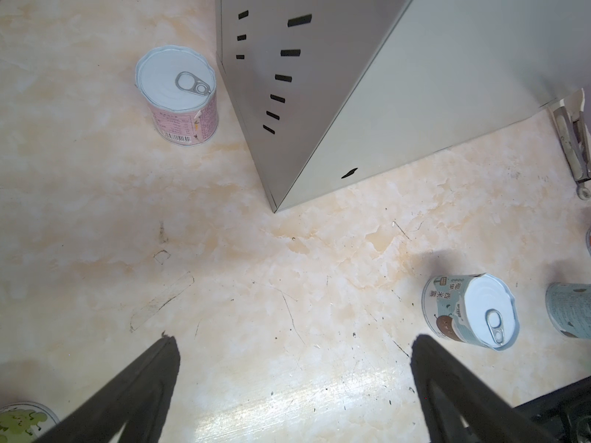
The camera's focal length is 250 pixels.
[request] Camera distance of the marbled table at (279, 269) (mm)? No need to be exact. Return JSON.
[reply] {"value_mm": 288}
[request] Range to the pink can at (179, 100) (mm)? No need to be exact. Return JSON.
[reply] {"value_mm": 237}
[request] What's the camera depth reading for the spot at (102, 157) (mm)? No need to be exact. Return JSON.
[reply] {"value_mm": 263}
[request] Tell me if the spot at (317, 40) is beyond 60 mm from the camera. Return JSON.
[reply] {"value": true}
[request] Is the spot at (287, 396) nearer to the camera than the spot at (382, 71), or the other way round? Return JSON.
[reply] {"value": "spot at (382, 71)"}
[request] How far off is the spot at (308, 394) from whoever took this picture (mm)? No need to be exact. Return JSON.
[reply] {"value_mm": 267}
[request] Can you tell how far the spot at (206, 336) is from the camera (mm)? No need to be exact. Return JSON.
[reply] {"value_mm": 254}
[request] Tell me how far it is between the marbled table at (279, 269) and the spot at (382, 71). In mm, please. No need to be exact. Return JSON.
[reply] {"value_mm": 220}
